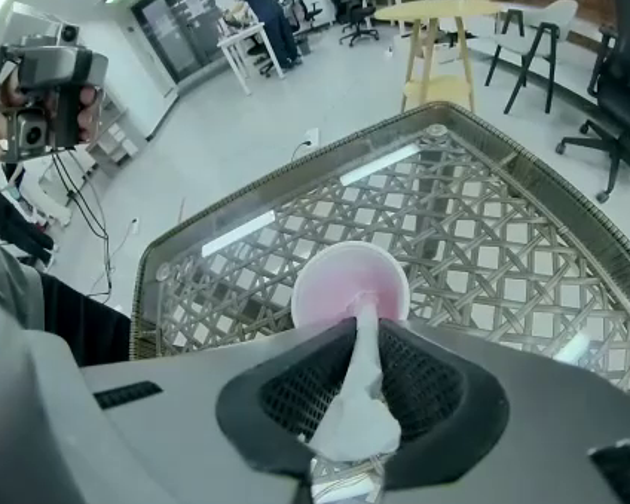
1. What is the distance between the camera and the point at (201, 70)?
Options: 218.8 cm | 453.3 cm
453.3 cm
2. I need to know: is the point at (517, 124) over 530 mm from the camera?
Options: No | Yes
Yes
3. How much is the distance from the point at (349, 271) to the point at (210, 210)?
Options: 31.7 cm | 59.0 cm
31.7 cm
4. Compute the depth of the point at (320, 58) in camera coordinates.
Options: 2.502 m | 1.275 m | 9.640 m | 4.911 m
2.502 m
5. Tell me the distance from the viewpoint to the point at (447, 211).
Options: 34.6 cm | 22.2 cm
22.2 cm
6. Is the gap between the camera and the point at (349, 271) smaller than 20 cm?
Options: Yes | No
Yes
